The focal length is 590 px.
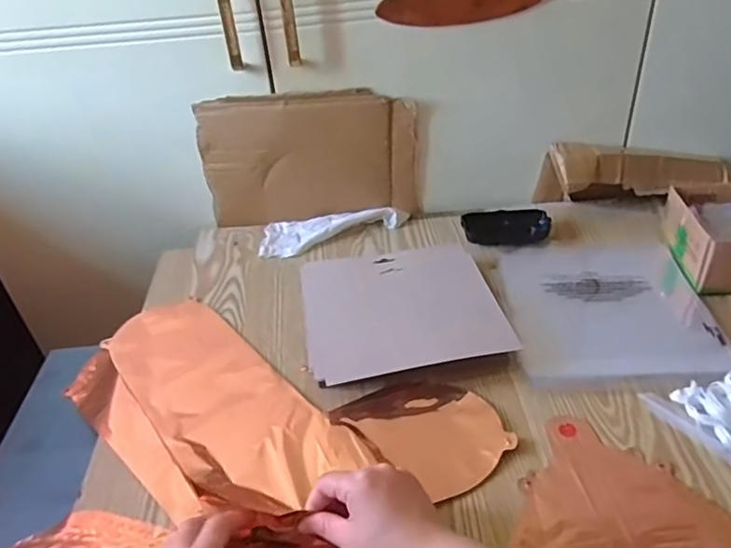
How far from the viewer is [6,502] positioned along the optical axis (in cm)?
55.8

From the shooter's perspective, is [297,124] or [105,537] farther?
[297,124]

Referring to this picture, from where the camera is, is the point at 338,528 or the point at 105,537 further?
the point at 105,537

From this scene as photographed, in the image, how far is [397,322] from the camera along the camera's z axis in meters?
0.622

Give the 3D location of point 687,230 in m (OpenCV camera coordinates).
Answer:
(0.371, -0.050, 0.684)

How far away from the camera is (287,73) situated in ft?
2.357

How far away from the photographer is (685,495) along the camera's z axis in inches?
18.61

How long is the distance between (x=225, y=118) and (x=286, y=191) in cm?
12.9

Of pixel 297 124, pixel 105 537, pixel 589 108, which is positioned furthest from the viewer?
pixel 589 108

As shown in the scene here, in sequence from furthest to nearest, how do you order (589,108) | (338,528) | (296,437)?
(589,108) → (296,437) → (338,528)

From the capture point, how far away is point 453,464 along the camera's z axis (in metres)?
0.506

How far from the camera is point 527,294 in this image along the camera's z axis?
0.683 metres

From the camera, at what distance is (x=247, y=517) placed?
44.3 cm

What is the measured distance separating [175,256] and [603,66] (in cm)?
62.4

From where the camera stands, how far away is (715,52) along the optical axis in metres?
1.073

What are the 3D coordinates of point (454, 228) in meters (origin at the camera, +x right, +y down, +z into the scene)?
(0.120, -0.061, 0.798)

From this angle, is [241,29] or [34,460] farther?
[241,29]

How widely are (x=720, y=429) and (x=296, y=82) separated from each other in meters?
0.580

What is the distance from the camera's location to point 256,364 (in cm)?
61.7

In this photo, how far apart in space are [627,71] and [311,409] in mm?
591

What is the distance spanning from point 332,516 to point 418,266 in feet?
1.040

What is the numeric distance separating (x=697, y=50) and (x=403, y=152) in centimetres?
68.6

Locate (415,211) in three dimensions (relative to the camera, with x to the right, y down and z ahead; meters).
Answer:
(0.071, -0.089, 0.840)
